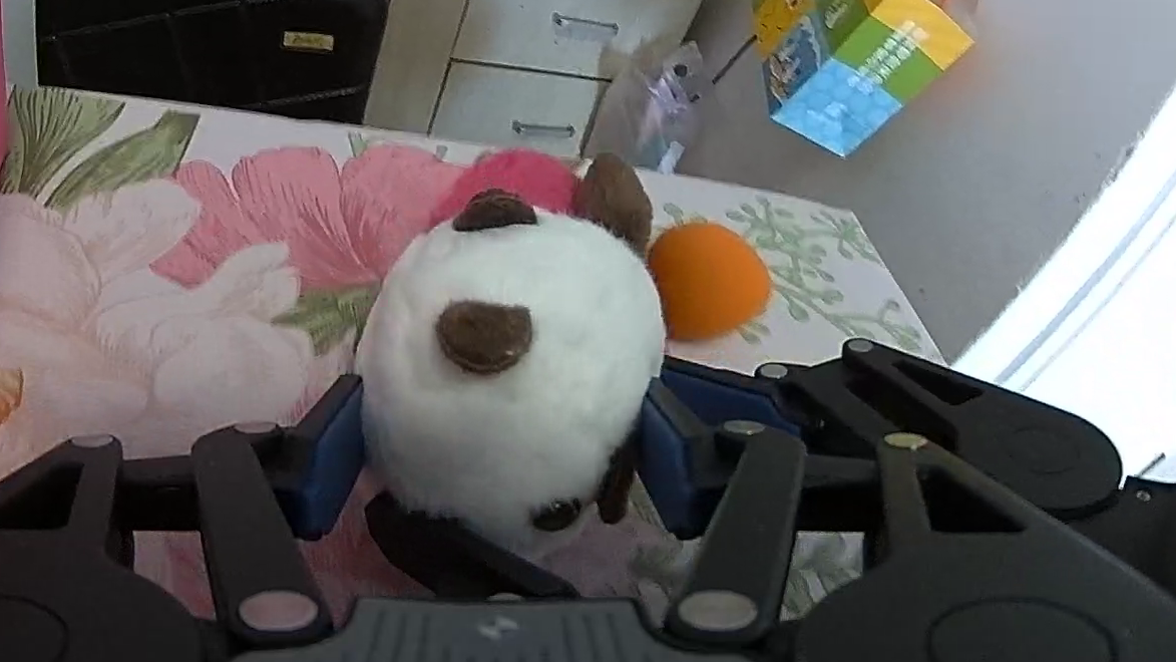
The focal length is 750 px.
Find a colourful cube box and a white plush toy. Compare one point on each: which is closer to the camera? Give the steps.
Colourful cube box: pixel (855, 2), depth ≈ 60.2 cm
White plush toy: pixel (514, 373), depth ≈ 12.8 cm
Depths: 12.8 < 60.2
Closer: white plush toy
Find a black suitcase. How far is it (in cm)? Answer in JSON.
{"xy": [213, 12], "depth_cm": 63.4}
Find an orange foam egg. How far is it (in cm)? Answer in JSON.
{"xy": [709, 283], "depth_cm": 23.6}
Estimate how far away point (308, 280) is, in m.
0.22
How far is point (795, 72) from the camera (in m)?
0.67
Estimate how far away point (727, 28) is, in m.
0.99
